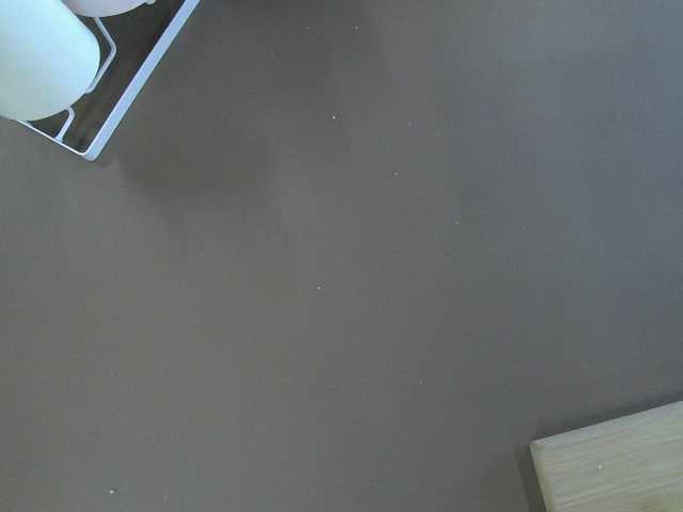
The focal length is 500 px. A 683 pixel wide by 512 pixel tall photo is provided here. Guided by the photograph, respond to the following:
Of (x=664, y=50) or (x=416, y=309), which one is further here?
(x=664, y=50)

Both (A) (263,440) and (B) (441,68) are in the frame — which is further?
(B) (441,68)

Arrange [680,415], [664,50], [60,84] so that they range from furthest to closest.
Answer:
[664,50]
[680,415]
[60,84]

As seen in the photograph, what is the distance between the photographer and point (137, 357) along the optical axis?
0.364 meters

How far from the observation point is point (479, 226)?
38.2 cm

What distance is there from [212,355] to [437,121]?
0.818 feet

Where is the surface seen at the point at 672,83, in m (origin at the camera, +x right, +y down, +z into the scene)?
(0.269, -0.143, 0.401)

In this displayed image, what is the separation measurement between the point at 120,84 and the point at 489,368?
0.357 m

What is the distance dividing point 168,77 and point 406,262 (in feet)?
0.778

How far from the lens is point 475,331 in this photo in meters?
0.372

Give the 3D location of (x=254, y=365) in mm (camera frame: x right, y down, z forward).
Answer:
(-64, 78, 365)

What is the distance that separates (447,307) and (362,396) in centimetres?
9.2

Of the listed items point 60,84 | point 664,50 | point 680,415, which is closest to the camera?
point 60,84

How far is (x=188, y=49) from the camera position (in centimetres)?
39.5

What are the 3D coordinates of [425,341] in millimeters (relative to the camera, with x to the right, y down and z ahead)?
(62, 62, 370)

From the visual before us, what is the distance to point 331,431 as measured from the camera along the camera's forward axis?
0.360 metres

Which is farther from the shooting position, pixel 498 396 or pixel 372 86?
pixel 372 86

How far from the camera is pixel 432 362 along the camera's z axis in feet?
1.209

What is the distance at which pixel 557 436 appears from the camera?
0.356 m

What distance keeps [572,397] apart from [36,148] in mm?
448

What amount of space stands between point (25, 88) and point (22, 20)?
3.8 cm

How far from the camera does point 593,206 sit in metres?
0.386

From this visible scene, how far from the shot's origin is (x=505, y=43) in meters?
0.402
